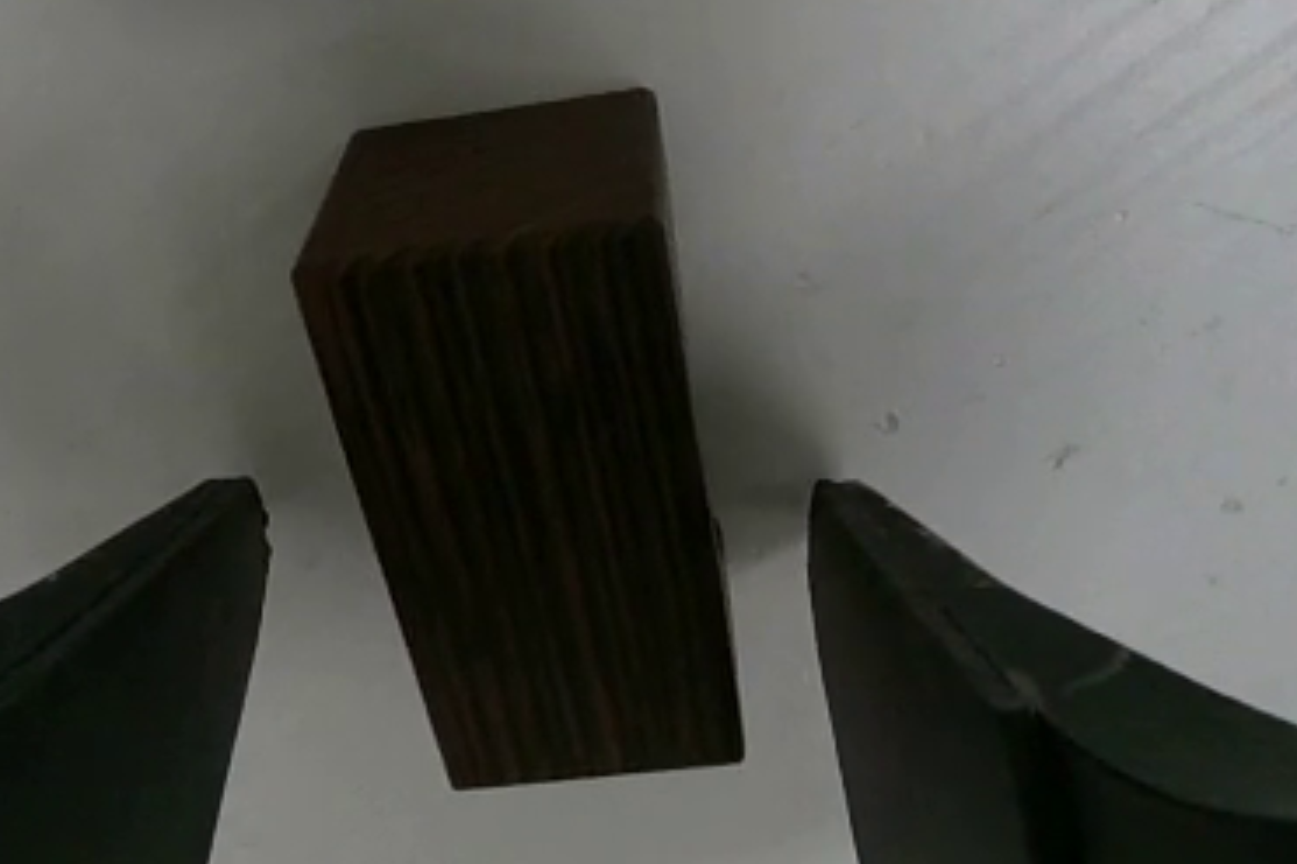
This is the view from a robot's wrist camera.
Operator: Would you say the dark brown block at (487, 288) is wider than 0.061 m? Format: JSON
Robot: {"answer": false}
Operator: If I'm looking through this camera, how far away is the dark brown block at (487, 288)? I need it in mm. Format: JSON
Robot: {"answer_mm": 106}
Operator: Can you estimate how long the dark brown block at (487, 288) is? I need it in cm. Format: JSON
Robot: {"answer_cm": 6.4}
